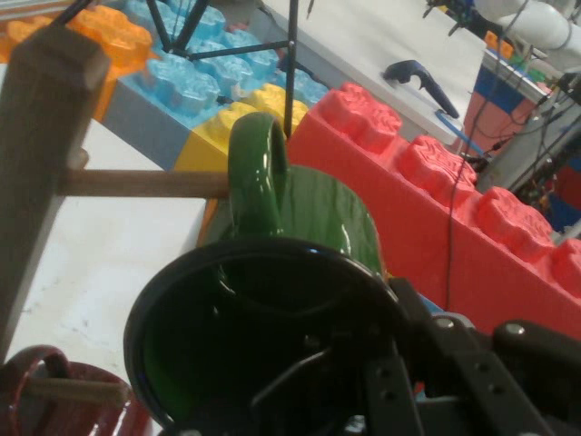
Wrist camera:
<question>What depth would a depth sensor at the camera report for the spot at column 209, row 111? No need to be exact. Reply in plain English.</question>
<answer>The spot at column 209, row 111 has a depth from the camera of 97 cm.</answer>
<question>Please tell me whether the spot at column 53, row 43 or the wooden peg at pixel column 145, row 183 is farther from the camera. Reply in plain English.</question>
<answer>Of the spot at column 53, row 43 and the wooden peg at pixel column 145, row 183, the one sitting further away is the wooden peg at pixel column 145, row 183.</answer>
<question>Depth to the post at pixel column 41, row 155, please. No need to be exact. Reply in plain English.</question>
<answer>In camera coordinates, the post at pixel column 41, row 155 has a depth of 17 cm.</answer>
